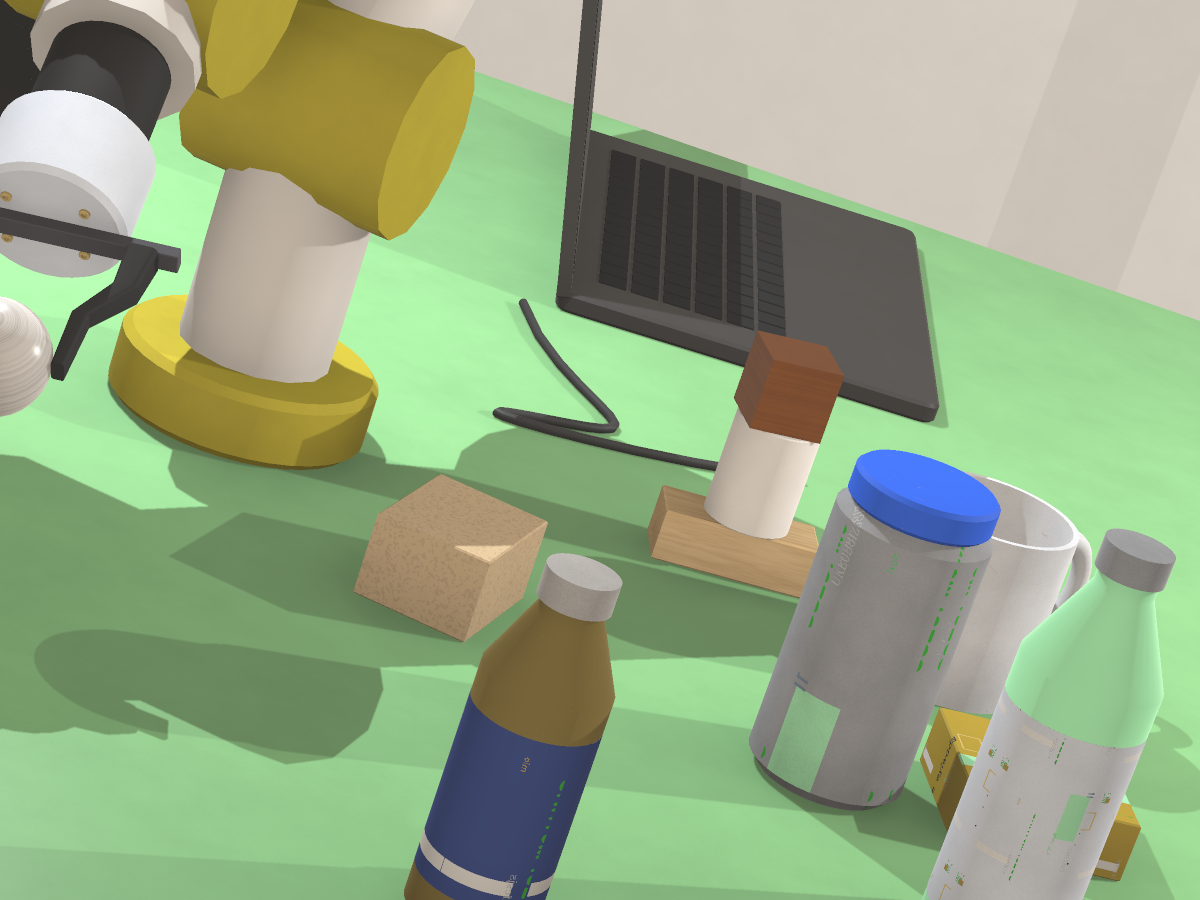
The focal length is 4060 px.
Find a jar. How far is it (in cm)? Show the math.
Position in the image: (875, 630)
Endpoints: (811, 800), (938, 461)
Span in pixels = sqrt((938 - 811)**2 + (800 - 461)**2) = 362 px
Physical span ~ 15.7 cm
Distance from the camera = focal length * physical span / span in pixels = 4060 * 15.7 / 362 = 176.1 cm
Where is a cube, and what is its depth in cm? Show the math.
Position in the image: (788, 387)
Endpoints: (741, 376), (835, 398)
Span in pixels = sqrt((835 - 741)**2 + (398 - 376)**2) = 97 px
Physical span ~ 4.9 cm
Distance from the camera = focal length * physical span / span in pixels = 4060 * 4.9 / 97 = 205.1 cm
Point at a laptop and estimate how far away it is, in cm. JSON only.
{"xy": [736, 262], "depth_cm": 241.0}
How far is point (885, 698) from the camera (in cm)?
175.0
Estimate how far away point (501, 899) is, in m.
1.55
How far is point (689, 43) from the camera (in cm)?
541.2
